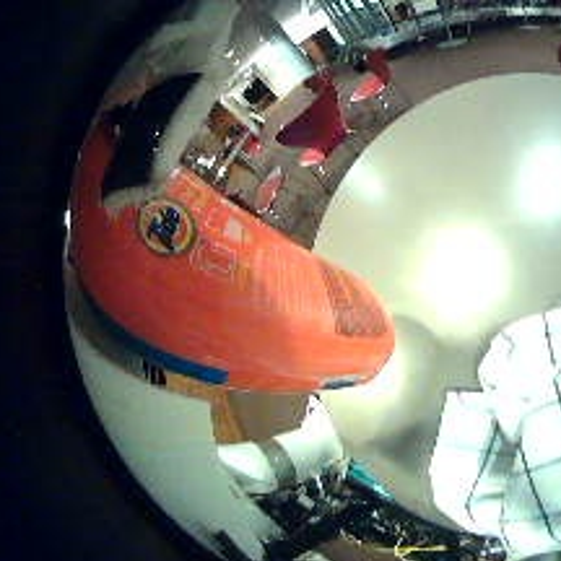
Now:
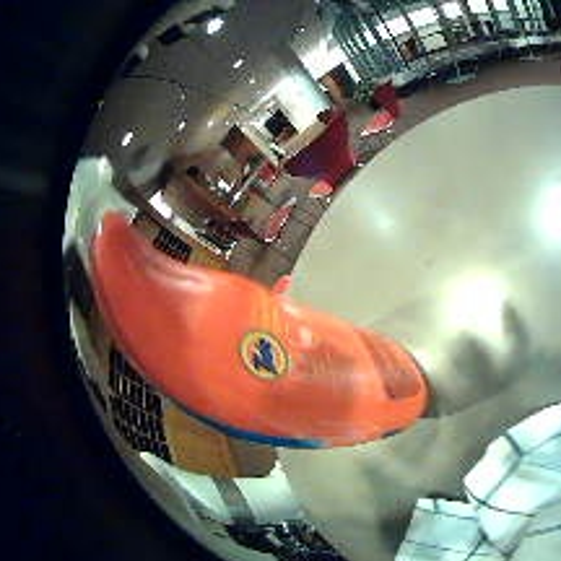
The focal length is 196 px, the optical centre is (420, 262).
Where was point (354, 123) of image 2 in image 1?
[341, 89]
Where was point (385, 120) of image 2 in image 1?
[375, 86]
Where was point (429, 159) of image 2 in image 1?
[435, 140]
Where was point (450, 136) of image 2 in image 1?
[452, 119]
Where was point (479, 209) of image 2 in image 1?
[478, 186]
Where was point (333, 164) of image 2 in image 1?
[325, 133]
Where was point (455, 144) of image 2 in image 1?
[457, 127]
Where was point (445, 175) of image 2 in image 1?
[450, 156]
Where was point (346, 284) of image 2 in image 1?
[375, 244]
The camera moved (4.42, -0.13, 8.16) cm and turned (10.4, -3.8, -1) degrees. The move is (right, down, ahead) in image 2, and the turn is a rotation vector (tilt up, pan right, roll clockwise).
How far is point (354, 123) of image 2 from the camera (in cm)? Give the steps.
In image 1: (341, 89)
Lens distortion: too large to triangulate
Depth ≈ 330.3 cm
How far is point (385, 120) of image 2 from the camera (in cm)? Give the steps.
In image 1: (375, 86)
Lens distortion: too large to triangulate
Depth ≈ 170.8 cm
